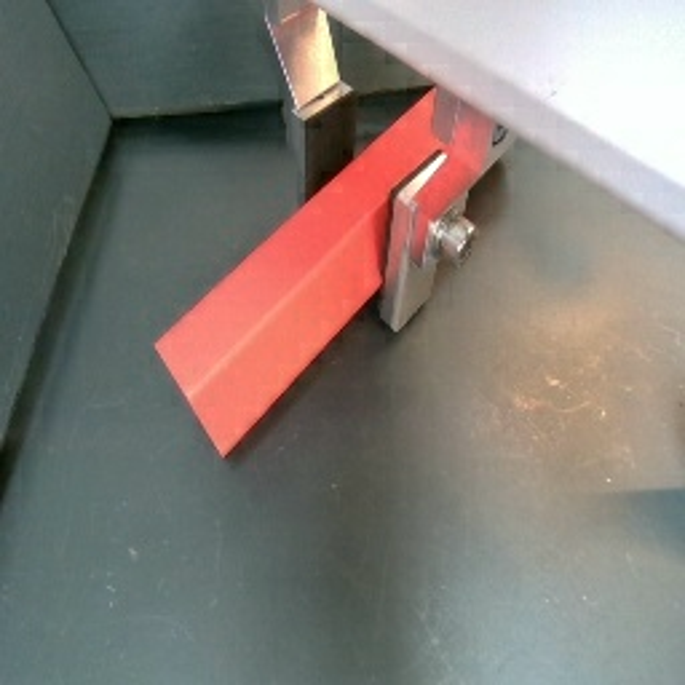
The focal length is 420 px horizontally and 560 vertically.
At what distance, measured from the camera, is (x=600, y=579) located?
0.109 meters

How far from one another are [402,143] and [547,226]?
63mm

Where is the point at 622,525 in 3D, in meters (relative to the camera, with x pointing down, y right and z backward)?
(0.037, 0.079, -0.114)

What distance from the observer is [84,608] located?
11.2 centimetres

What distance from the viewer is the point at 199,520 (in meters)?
0.121

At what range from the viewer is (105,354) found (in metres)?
0.146

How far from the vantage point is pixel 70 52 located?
0.599ft

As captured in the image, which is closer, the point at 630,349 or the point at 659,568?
the point at 659,568

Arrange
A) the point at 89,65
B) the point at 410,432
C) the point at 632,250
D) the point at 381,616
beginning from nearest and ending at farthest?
the point at 381,616, the point at 410,432, the point at 632,250, the point at 89,65

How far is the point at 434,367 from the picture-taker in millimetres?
138

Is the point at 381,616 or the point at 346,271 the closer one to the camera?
the point at 381,616

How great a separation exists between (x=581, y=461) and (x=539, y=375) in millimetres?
23

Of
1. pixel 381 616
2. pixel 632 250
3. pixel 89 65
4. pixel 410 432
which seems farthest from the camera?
pixel 89 65

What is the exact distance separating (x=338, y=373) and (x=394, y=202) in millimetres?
45

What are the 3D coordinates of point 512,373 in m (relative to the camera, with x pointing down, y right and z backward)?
(0.007, 0.058, -0.136)

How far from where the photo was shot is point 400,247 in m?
0.125

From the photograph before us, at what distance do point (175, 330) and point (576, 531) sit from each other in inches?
4.72

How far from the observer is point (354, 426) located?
5.15 inches

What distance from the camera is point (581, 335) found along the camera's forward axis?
0.461 feet

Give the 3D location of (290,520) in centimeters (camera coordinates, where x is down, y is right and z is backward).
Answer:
(3.7, -1.3, -11.9)

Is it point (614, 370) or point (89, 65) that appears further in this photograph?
point (89, 65)

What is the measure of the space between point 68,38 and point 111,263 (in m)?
0.087

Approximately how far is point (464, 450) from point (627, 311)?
0.239 ft
